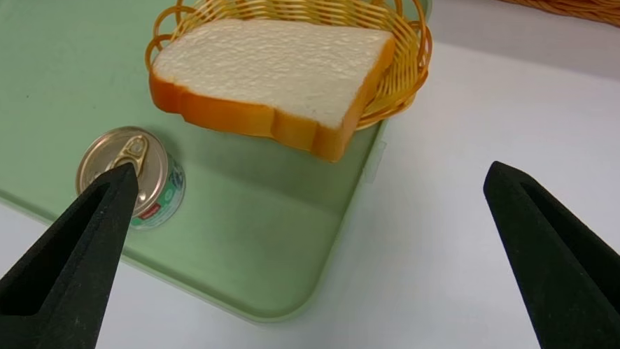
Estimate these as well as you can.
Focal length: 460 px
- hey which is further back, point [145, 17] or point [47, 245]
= point [145, 17]
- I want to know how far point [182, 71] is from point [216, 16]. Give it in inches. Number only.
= 3.3
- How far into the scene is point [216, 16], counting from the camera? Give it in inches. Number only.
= 12.7
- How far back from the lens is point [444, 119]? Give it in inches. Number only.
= 12.3
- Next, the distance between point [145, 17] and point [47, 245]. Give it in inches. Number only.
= 13.5
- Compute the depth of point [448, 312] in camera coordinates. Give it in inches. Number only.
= 10.6
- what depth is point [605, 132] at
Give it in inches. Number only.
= 11.6
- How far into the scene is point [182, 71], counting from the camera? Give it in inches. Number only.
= 10.2
